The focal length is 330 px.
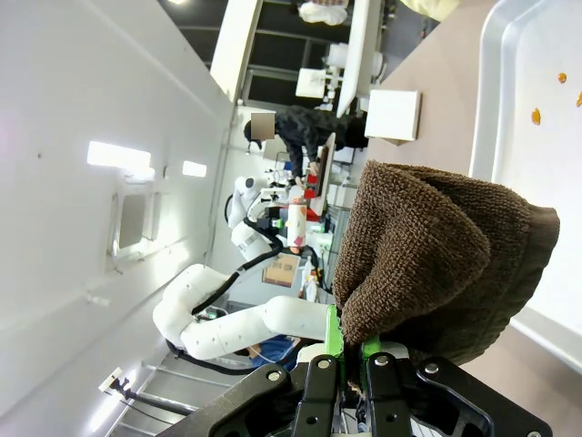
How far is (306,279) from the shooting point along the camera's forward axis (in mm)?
2846

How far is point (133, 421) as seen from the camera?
2744mm

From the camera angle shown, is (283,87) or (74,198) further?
(283,87)

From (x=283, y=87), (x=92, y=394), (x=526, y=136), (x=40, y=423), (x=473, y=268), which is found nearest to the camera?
(x=473, y=268)

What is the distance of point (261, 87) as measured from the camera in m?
5.67

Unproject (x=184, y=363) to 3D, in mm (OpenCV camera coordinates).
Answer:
(-1328, 1763, 3969)

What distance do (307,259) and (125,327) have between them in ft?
6.51

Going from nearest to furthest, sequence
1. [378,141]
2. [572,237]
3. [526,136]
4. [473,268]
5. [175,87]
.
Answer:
1. [473,268]
2. [572,237]
3. [526,136]
4. [378,141]
5. [175,87]

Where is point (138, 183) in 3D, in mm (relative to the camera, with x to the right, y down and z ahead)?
(-1418, -437, 2974)

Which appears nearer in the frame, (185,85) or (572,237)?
(572,237)

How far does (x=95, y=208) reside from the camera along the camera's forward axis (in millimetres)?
2301

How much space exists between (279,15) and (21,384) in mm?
6432

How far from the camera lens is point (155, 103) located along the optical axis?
2.98 m

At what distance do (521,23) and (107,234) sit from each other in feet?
9.60

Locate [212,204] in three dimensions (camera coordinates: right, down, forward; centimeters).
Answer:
(-126.1, -41.9, 560.2)

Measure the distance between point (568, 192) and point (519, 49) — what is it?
0.19 meters

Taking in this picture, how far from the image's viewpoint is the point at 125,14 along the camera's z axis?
6.563ft

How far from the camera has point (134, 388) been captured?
10.320 feet

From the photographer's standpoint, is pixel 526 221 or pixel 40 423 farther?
pixel 40 423

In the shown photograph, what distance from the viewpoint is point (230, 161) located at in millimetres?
5873

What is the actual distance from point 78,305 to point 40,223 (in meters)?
0.82

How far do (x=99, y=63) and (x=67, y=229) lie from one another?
1214mm

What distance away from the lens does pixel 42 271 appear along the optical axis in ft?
5.67
